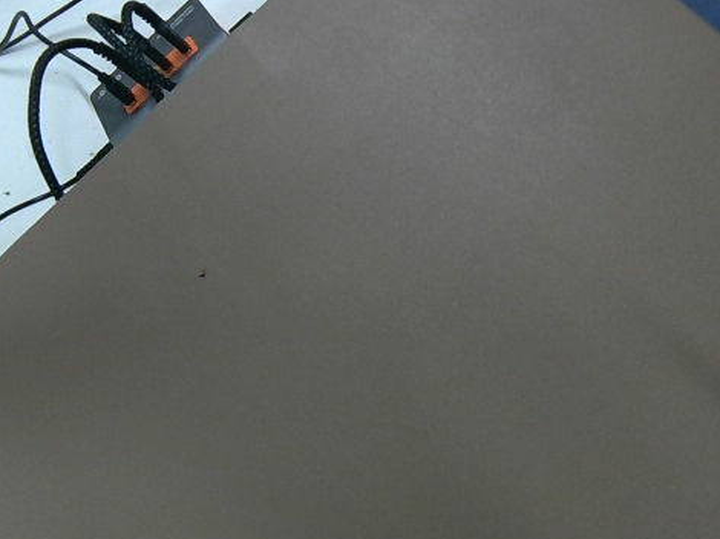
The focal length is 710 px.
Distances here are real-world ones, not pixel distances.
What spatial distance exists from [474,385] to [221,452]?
0.342 ft

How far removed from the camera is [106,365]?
30.8 centimetres

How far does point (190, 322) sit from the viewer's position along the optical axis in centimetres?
30.0

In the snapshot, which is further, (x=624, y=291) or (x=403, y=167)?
(x=403, y=167)

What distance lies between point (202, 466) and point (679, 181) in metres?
0.21

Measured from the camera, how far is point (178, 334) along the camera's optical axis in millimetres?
300

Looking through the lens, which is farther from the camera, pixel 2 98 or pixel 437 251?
pixel 2 98

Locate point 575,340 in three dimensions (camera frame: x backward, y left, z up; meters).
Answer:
(-0.253, -0.076, -0.025)

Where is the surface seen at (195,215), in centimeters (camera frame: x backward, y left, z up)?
(-30.9, 7.2, 2.4)

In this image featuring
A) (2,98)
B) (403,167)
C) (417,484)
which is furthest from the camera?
(2,98)

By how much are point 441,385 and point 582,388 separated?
50mm

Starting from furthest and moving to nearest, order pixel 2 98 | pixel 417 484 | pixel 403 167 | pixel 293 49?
pixel 2 98 > pixel 293 49 > pixel 403 167 > pixel 417 484

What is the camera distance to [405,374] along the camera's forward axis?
0.27m

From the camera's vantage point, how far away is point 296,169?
29.8 cm

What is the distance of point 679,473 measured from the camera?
0.768ft

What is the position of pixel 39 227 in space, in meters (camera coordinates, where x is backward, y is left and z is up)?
(-0.331, 0.151, 0.020)

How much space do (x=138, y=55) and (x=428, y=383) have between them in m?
0.25

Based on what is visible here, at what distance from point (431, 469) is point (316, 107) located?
154 millimetres

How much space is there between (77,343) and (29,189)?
19.8 centimetres

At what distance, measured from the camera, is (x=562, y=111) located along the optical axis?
0.27 meters

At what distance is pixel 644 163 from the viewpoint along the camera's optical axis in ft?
0.84

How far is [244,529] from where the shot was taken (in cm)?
27.6
